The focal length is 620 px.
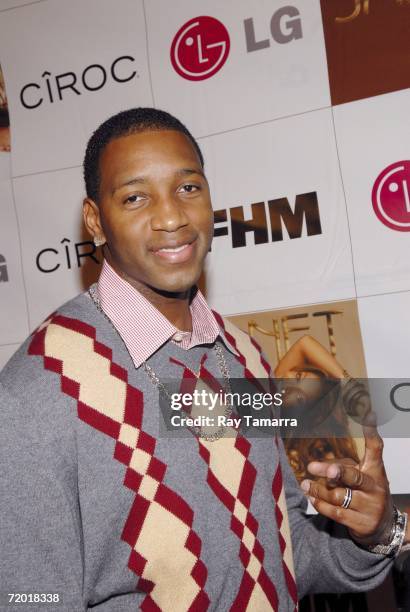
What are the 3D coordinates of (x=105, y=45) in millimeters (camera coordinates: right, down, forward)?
(-264, -692, 1652)

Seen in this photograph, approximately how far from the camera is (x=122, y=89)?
164 centimetres

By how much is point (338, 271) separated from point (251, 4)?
2.27 feet

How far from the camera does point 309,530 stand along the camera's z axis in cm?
105

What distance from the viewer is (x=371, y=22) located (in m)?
1.42

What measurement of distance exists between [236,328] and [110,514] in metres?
0.46

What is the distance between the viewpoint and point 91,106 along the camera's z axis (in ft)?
5.48

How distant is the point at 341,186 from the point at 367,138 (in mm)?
122

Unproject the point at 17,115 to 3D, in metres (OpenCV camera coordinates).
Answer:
(-0.53, -0.53, 1.74)

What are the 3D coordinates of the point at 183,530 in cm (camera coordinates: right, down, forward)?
(-3, 30, 84)

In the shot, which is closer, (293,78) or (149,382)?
(149,382)

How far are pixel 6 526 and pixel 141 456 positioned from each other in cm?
19

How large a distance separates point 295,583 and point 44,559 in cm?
45

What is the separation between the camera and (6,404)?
0.77 m

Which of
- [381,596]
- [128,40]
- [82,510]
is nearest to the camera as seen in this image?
[82,510]

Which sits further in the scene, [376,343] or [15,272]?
[15,272]

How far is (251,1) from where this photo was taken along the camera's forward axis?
1522mm

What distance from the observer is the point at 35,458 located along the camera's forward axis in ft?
2.47

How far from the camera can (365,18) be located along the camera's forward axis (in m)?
1.43

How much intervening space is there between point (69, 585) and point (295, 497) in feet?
1.46

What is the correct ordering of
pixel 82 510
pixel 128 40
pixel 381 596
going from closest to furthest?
pixel 82 510 → pixel 381 596 → pixel 128 40

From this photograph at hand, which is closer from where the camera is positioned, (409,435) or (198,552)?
(198,552)

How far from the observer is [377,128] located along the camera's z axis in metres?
1.42
